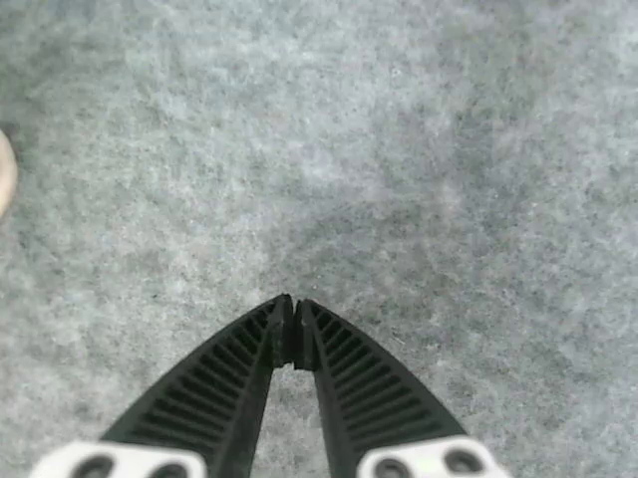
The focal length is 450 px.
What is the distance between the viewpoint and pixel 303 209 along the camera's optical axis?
0.133 metres

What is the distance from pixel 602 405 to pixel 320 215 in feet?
0.354

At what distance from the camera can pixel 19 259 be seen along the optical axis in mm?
130

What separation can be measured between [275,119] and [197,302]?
58mm

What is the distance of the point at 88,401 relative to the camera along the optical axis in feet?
0.442

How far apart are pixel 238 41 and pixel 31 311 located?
0.098 meters

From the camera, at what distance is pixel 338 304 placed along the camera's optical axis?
0.136m

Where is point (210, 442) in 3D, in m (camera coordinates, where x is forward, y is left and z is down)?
(0.079, 0.018, 0.037)

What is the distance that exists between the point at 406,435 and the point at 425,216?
0.231 feet

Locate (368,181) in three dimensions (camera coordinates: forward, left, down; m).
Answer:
(0.133, -0.016, -0.015)

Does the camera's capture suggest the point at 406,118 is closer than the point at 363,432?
No

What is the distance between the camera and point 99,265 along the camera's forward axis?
13.2 centimetres

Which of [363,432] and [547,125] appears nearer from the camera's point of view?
[363,432]

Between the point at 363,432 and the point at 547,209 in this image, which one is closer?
the point at 363,432

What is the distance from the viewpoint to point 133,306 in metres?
0.133

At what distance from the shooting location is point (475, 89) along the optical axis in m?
0.133

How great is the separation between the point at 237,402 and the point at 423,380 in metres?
0.072

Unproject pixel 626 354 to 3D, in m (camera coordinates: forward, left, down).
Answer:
(0.142, -0.098, 0.038)

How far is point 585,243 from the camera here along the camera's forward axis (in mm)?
138

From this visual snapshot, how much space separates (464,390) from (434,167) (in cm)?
6.9

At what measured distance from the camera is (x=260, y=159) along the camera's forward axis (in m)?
0.131
